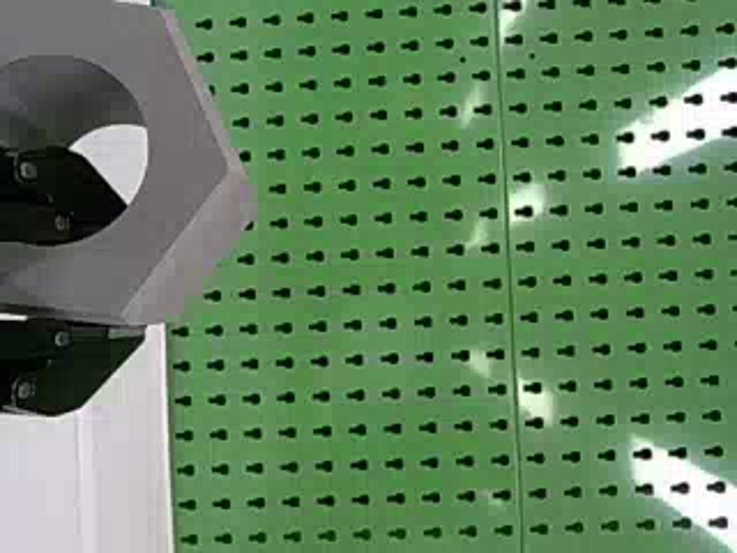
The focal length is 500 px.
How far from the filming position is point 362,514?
2.395 feet

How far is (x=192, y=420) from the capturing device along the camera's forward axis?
2.402 ft

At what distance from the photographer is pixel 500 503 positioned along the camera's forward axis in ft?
2.407

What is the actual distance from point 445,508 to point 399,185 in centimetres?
48.3

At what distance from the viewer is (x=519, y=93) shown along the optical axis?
0.762 metres

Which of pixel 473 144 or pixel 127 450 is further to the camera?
pixel 473 144

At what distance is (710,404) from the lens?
2.447ft

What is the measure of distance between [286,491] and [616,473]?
0.485 meters

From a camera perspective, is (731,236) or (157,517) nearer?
(157,517)

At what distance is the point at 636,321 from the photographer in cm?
74.9

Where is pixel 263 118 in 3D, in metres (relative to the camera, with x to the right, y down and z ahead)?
(-0.161, -0.241, 0.753)

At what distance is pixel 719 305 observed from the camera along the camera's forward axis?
2.468 feet

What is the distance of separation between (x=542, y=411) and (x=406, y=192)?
1.250 ft

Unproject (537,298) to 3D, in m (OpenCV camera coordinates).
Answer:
(0.249, 0.033, 0.749)

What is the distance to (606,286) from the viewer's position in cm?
75.1

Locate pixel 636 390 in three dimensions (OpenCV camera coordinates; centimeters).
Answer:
(39.2, 16.7, 74.3)

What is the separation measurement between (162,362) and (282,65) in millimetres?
485

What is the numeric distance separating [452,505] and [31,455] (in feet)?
1.812

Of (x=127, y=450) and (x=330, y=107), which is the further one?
(x=330, y=107)

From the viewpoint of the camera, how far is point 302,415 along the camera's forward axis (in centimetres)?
73.6

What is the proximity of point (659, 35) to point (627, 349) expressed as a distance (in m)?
0.483
